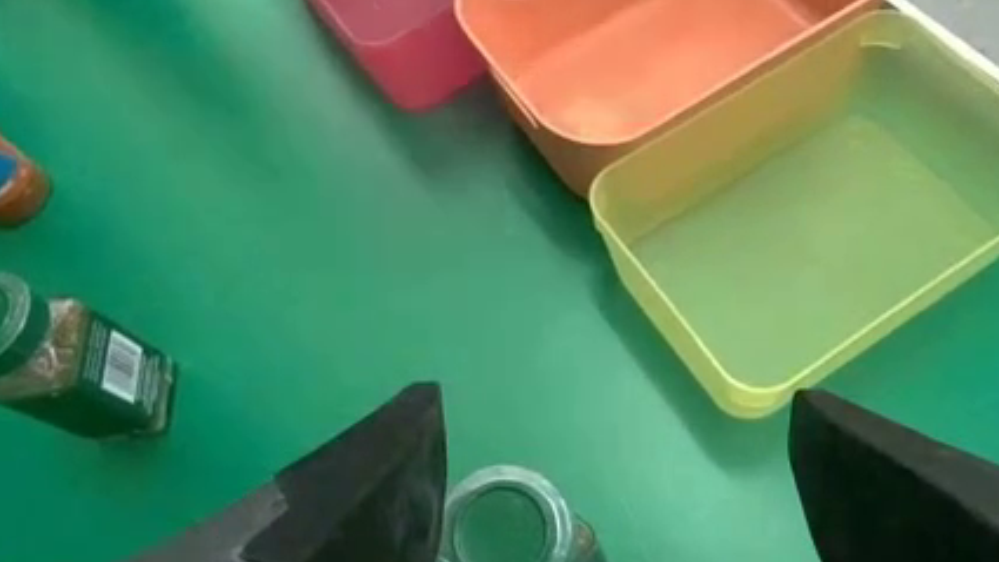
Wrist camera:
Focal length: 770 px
To get my fingers lined up with the green-lidded jar seen at (55,363), which way and how far do I move sideways?
1) right: 22.1 centimeters
2) left: 22.1 centimeters

2

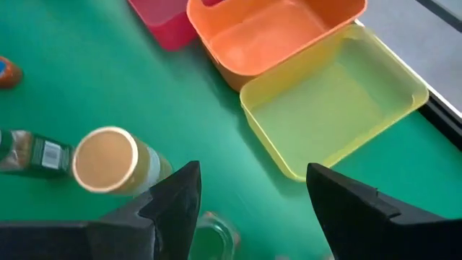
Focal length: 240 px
To get my fingers lined up with the tan-topped jar seen at (119,167), which way and how far do I move sideways?
1) left: 10.8 centimeters
2) right: 10.8 centimeters

1

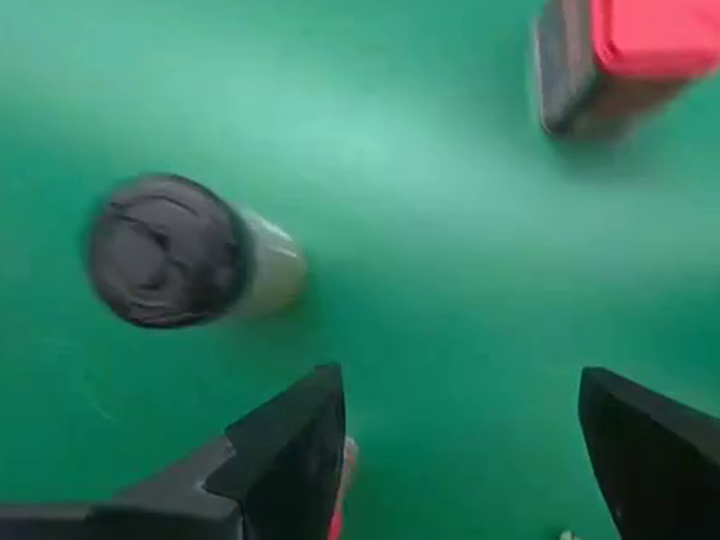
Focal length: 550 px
To get my fingers lined up with the cap seen at (169,267), which way and how far do I move sideways?
1) right: 7.8 centimeters
2) left: 7.8 centimeters

2

